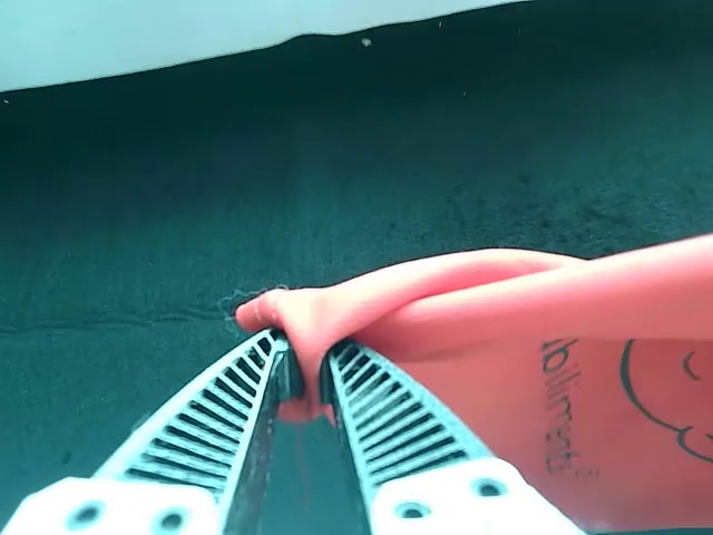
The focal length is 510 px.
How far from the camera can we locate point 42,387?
422mm

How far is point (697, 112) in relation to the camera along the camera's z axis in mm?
428

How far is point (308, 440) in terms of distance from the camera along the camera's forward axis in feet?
1.19

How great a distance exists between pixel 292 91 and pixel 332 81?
0.146 ft

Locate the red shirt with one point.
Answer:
(445, 307)

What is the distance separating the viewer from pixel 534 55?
481mm

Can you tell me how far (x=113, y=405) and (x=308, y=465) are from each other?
16.6cm

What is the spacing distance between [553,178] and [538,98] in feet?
0.29

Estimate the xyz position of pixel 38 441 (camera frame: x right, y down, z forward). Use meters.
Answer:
(-0.238, 0.143, 0.398)

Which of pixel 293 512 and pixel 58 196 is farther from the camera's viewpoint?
pixel 58 196

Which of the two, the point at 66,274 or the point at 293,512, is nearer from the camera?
the point at 293,512

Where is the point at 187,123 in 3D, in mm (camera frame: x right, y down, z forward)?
(-168, -147, 551)

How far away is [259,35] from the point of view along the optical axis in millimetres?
488

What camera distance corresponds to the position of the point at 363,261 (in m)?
0.42

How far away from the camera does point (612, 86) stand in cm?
45.6

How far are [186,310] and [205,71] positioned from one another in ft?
0.91

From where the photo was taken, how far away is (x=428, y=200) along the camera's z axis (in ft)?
1.46
